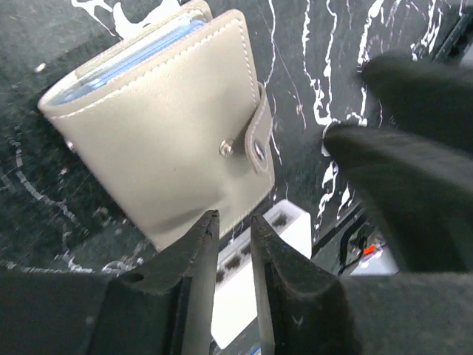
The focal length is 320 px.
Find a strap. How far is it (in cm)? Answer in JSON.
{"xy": [259, 137], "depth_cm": 14.7}
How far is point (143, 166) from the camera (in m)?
0.12
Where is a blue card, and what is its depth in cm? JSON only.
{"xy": [131, 55], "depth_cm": 11.6}
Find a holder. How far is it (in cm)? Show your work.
Position in the image: (167, 140)
Opposite edges: (105, 188), (253, 64)
Apparent size = sqrt((253 - 105)^2 + (188 - 64)^2) = 193 px
Real size: about 7.7 cm
Distance = focal length * real size / apparent size = 320 * 7.7 / 193 = 12.8 cm
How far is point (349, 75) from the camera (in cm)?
23.0
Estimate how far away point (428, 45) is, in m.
0.30
